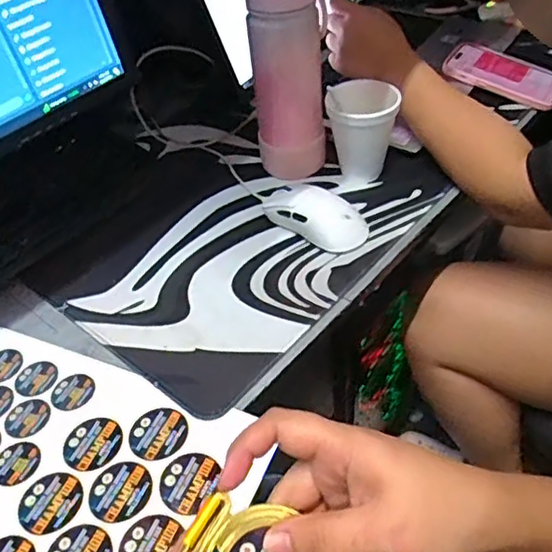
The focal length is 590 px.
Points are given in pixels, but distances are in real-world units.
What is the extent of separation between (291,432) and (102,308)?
12.96 inches

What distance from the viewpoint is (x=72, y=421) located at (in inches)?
18.83

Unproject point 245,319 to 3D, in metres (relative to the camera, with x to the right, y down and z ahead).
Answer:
(-0.028, 0.040, 0.536)

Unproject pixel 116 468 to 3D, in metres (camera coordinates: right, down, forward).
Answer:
(-0.121, 0.146, 0.443)

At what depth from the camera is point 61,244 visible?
0.640 m

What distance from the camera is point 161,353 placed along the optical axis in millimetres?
516

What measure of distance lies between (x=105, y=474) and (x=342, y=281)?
27.1cm

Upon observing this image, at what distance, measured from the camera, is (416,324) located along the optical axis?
2.485 feet

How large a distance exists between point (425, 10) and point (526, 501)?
91.8cm

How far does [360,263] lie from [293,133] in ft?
0.575

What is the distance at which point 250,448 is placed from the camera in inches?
11.48

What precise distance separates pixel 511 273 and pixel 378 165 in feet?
0.758

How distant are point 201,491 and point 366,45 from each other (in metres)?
0.526

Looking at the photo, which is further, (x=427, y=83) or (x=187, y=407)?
(x=427, y=83)

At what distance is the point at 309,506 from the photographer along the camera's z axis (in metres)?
0.302

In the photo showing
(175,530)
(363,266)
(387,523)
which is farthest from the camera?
(363,266)

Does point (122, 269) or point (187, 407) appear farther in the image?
point (122, 269)

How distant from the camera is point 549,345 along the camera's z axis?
0.686m

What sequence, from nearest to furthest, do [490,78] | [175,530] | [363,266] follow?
[175,530] < [363,266] < [490,78]

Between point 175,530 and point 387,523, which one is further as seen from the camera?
point 175,530

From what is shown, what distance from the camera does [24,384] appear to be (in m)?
0.511

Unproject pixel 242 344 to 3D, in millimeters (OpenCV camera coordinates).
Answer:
(-29, 60, 515)

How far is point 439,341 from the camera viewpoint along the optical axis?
736 millimetres
